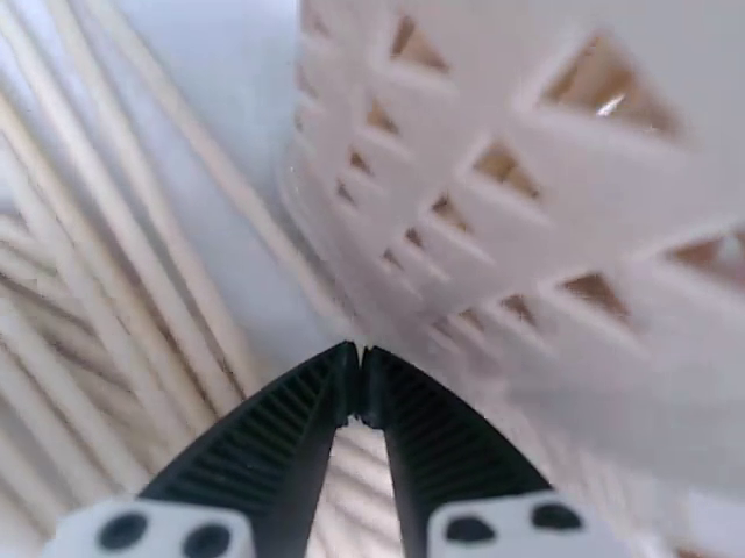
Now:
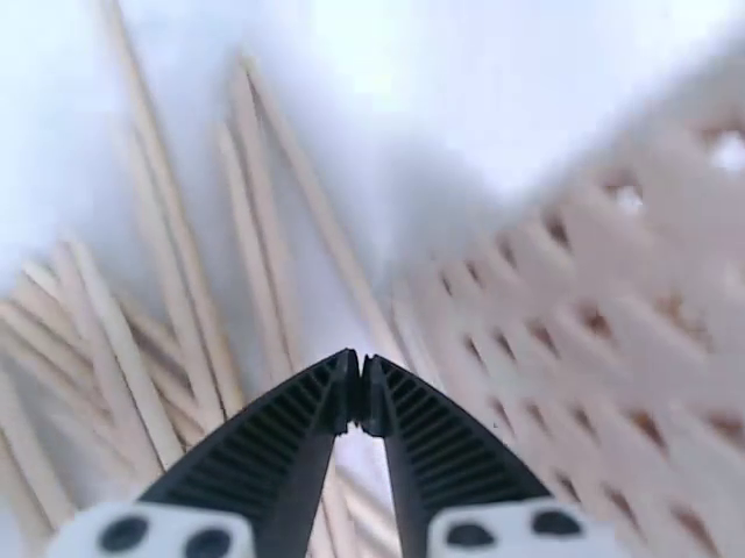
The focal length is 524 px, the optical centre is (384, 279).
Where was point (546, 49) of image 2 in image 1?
out of view
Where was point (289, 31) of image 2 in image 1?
out of view
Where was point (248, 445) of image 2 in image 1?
on the gripper
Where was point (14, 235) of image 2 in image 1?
out of view
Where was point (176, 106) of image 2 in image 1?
out of view
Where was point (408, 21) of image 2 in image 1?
out of view
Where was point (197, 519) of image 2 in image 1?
on the gripper
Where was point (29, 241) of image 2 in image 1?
out of view
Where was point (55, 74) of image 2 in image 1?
out of view
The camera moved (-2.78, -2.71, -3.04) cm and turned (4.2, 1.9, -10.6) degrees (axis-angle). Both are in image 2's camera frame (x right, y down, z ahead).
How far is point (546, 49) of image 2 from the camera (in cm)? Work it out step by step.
Match in image 1: out of view, so can't triangulate
Depth by eye ≈ 19.2 cm
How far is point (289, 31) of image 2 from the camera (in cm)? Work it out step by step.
Match in image 1: out of view, so can't triangulate
Depth by eye ≈ 17.0 cm
